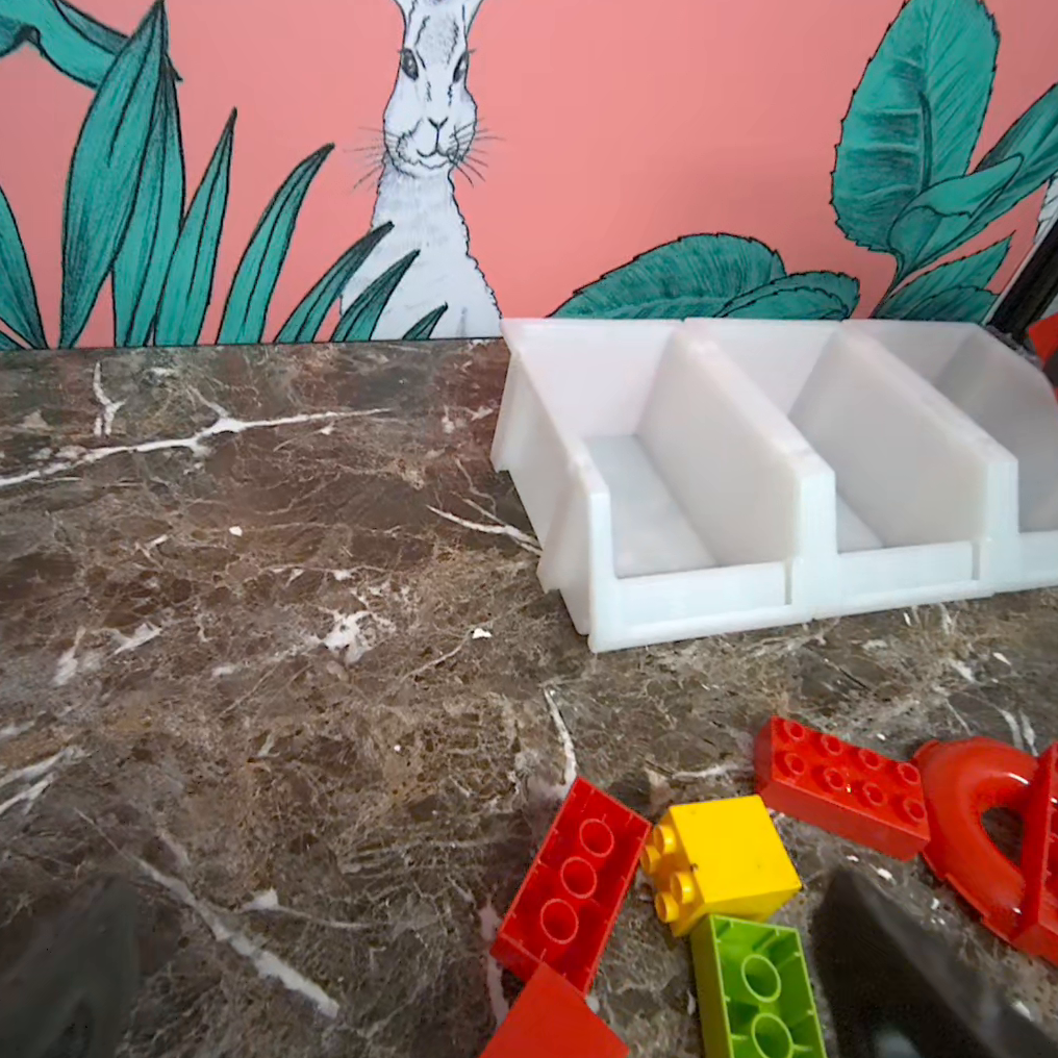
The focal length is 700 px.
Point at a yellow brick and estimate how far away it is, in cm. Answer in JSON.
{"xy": [712, 857], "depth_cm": 25.1}
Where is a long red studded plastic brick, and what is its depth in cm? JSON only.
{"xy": [831, 783], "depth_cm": 29.5}
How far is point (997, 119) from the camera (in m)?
0.601
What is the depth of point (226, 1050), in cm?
21.5
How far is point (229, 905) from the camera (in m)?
0.242
